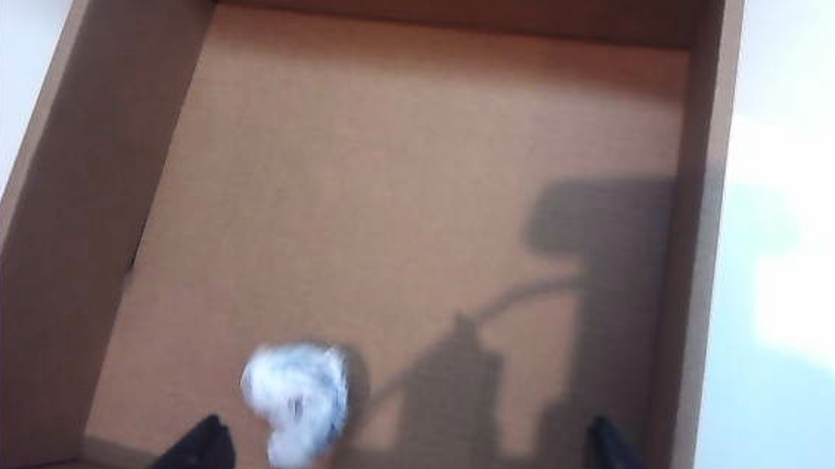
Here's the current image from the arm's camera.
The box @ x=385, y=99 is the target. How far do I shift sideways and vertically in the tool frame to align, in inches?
Left 1.1 inches / down 1.0 inches.

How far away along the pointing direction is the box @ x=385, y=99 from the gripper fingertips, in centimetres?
17.0 centimetres.

